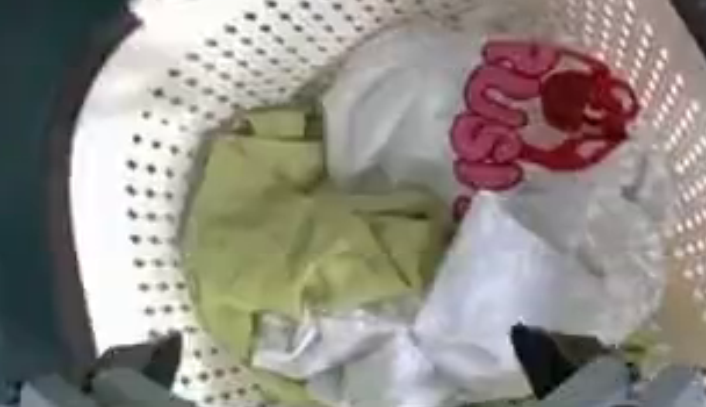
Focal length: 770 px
Q: Distance from camera to the point at <544, 298>: does it exceed 8.2 inches?
A: yes
Q: Depth reading at the point at <421, 238>, in inches? Number only.
A: 19.4
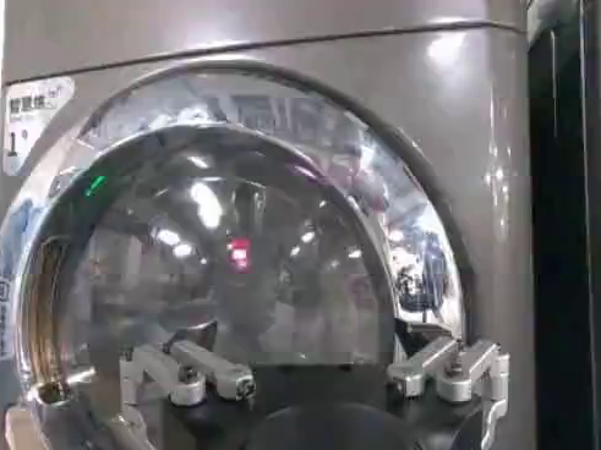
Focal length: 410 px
Q: Distance from camera to the point at <418, 144>: does it exceed 30 inches?
A: no
Q: Depth reading at the point at <269, 160>, in inches? Number only.
A: 19.7
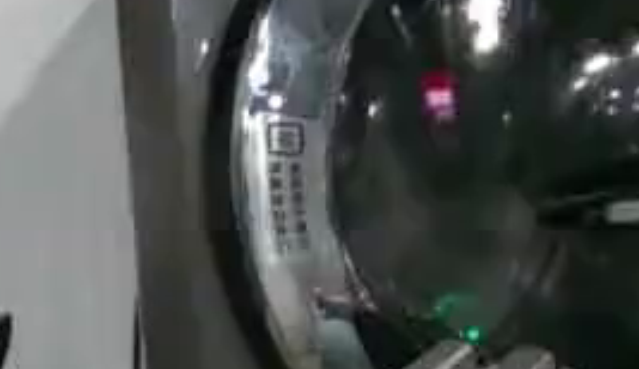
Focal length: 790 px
Q: Distance from camera to the dryer door at <585, 147>: does it exceed 20 inches?
A: yes
Q: Depth reading at the point at <530, 121>, in inches? Number only.
A: 26.9
